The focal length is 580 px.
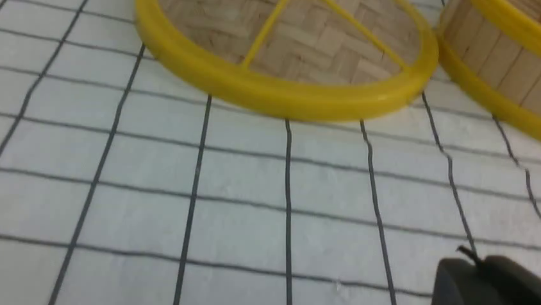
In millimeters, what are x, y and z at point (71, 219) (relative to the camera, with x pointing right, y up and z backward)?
(-89, -30, -255)

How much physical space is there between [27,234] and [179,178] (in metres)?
0.076

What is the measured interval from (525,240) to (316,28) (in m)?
0.177

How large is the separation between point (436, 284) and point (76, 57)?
289mm

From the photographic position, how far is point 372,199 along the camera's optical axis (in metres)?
0.308

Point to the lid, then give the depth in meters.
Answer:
(283, 38), 0.367 meters

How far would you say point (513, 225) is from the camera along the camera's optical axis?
317 millimetres

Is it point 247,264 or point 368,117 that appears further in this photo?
point 368,117

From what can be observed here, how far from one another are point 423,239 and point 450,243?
15 mm

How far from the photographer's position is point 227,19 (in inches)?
14.67

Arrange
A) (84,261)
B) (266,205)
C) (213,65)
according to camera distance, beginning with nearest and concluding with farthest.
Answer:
1. (84,261)
2. (266,205)
3. (213,65)

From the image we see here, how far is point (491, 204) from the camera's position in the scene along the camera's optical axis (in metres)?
0.326

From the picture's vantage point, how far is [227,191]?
0.289 m

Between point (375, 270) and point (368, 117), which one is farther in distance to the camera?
point (368, 117)

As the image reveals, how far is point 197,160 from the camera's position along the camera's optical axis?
0.301 m

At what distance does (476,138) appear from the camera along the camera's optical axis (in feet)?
1.224

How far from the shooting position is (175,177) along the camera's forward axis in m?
0.289

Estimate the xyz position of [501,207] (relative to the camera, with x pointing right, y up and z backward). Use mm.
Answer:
(127, -30, -326)
